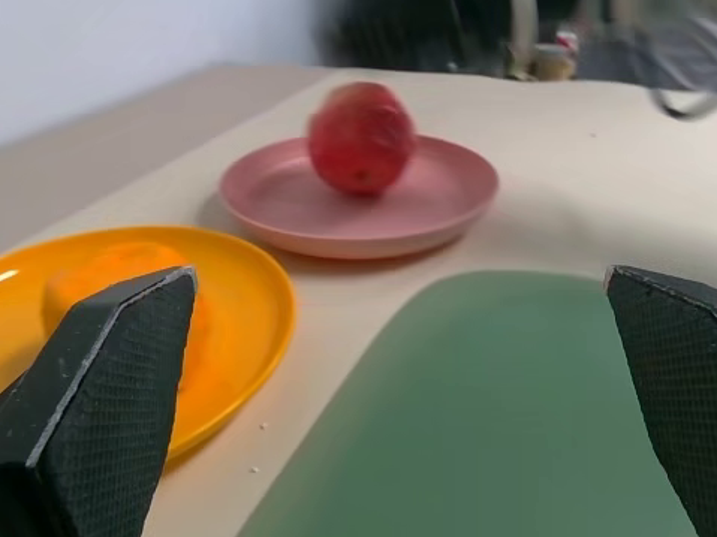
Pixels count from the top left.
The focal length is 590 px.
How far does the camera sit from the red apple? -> 14.8 inches
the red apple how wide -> 2.7 inches
